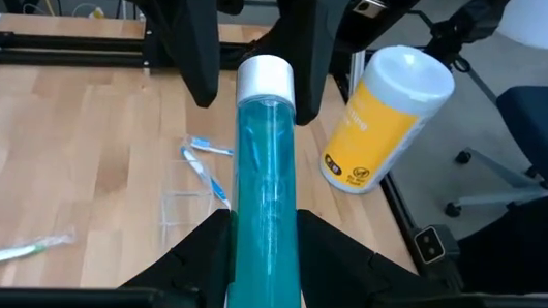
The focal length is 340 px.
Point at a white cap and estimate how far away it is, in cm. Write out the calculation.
Pixel: (264, 70)
Edges: (238, 76), (293, 82)
Size in pixels = √((293 − 238)² + (82 − 76)²) = 55 px
Real size ≈ 2.0 cm
Distance = focal length × real size ÷ size in pixels = 340 × 2.0 ÷ 55 = 12.4 cm
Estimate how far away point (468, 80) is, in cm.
235.9
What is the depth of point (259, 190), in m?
0.100
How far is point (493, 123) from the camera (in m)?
2.076
